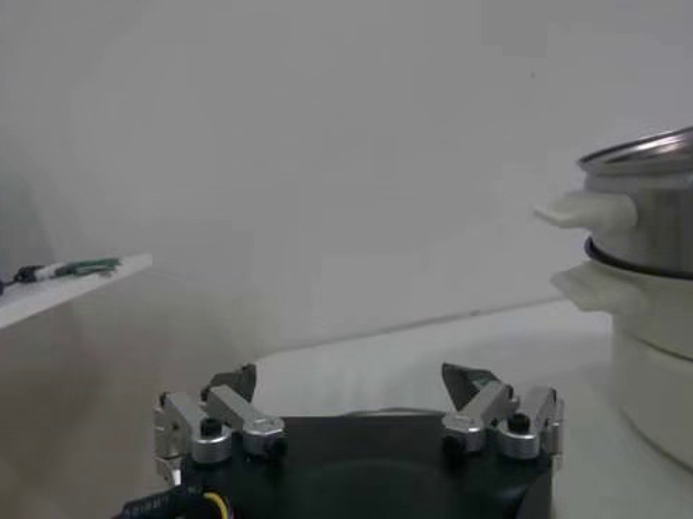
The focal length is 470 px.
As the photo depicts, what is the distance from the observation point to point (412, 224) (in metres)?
0.706

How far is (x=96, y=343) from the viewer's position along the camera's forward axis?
0.795m

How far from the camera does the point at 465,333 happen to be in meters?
0.665

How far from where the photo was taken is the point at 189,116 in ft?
2.295

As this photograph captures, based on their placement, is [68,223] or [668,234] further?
[68,223]

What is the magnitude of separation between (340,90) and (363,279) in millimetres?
284

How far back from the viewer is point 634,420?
364 mm

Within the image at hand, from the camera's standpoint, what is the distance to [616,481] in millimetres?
333

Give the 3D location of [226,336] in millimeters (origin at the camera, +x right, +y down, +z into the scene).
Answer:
(-203, 130, 772)

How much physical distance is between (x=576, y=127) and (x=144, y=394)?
2.676 ft

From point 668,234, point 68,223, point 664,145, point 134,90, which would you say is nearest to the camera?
point 668,234

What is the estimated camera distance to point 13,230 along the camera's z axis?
766 mm

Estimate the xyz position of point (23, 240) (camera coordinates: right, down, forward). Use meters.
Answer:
(-0.557, -0.033, 0.768)

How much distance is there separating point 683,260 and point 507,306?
0.450 m

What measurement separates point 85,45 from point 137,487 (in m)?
0.775

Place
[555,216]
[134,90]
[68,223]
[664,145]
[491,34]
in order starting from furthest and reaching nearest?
1. [68,223]
2. [134,90]
3. [491,34]
4. [664,145]
5. [555,216]

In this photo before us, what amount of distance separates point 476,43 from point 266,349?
559mm

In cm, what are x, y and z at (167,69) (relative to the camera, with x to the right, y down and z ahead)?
(-27.1, -28.6, 68.8)

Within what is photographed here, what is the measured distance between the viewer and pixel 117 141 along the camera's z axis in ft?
2.356

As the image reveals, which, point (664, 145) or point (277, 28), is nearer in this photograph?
point (664, 145)

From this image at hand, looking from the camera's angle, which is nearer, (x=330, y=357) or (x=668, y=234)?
(x=668, y=234)

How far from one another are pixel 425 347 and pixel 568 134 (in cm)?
35.8

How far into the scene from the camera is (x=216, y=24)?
66.9 centimetres
